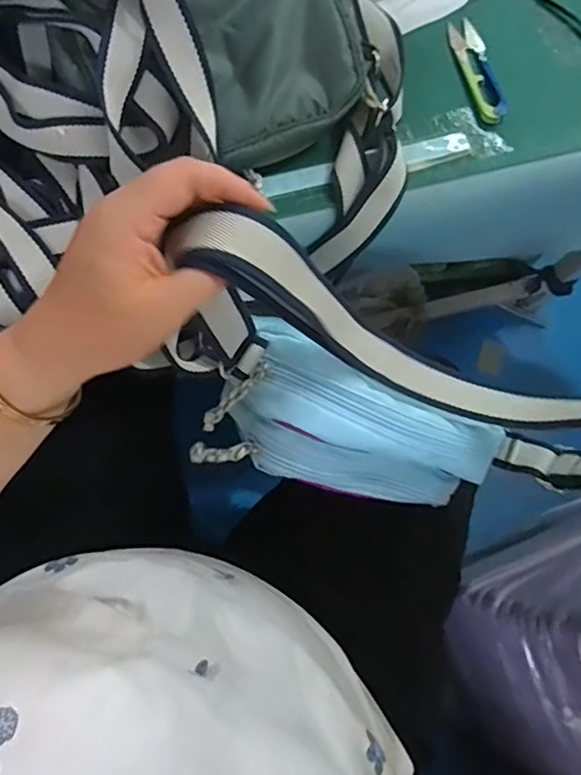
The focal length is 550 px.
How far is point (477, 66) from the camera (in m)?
0.484
